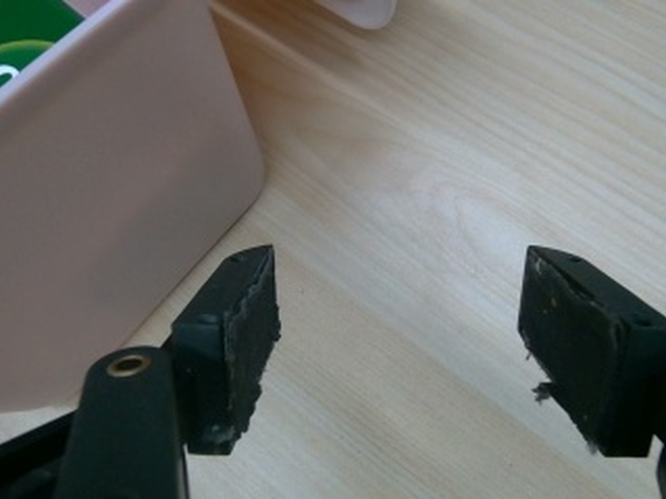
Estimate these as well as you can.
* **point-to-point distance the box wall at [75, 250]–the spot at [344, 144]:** 133 mm
